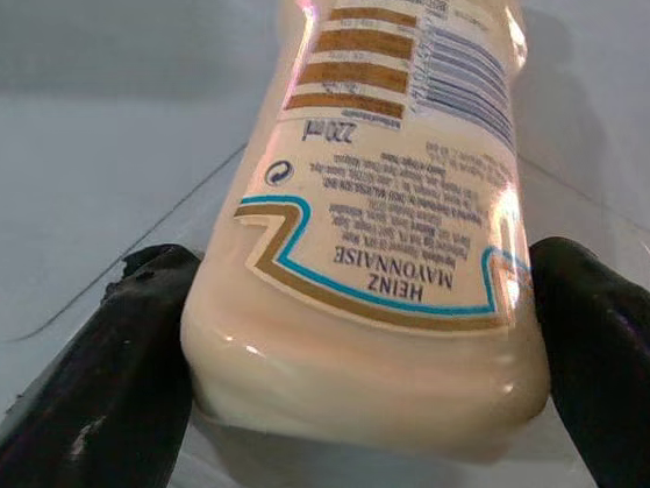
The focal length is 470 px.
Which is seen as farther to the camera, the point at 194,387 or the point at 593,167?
the point at 593,167

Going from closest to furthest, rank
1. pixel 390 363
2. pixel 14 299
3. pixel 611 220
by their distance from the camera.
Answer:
pixel 390 363
pixel 14 299
pixel 611 220

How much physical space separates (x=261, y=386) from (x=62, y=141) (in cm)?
7.6

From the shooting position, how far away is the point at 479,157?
85 millimetres

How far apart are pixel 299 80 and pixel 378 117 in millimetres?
15

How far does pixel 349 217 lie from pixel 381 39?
0.036 metres

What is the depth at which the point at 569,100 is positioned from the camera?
12.8cm

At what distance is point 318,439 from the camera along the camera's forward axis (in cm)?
6.9

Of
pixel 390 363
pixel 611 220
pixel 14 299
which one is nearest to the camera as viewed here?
pixel 390 363

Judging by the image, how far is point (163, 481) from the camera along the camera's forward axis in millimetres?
67

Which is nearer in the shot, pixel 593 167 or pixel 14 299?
pixel 14 299

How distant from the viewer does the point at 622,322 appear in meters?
0.065

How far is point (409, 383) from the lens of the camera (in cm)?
6.2

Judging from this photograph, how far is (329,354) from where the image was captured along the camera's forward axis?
65 mm

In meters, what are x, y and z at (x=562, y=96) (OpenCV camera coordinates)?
(0.066, -0.041, 0.128)

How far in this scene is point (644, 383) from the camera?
6.1 centimetres

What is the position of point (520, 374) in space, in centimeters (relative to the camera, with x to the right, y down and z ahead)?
(2.8, 1.9, 6.6)

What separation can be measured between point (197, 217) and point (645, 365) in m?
0.081

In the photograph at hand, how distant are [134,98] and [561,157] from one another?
0.354 ft

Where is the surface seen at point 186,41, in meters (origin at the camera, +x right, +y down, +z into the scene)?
(-0.035, -0.051, 0.119)

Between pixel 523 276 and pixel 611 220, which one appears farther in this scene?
pixel 611 220

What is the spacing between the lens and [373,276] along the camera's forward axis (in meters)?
0.069

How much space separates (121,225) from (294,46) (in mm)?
51
